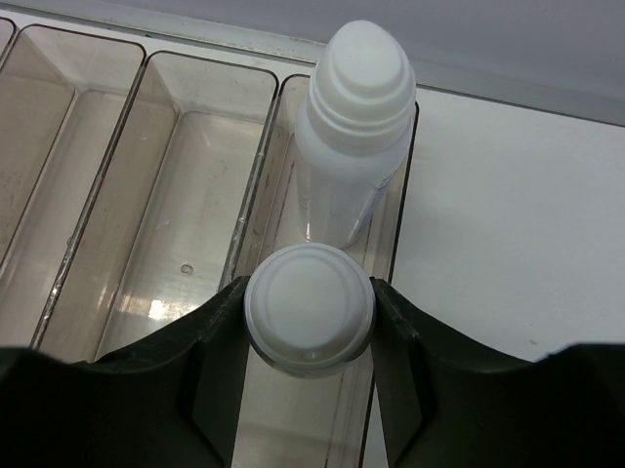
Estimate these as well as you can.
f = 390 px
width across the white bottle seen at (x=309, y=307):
3.9 centimeters
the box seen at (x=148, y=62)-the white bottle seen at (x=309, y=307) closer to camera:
the white bottle
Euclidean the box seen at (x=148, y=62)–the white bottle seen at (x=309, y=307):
18.5 centimeters
